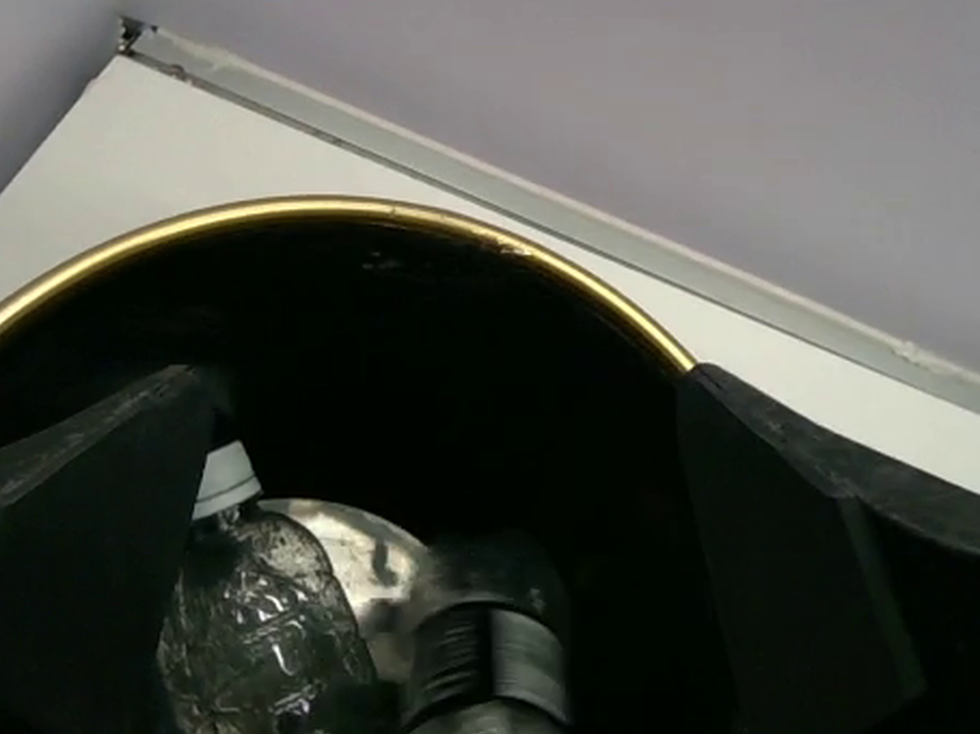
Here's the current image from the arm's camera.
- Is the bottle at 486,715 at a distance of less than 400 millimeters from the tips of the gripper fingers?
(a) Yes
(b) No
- a
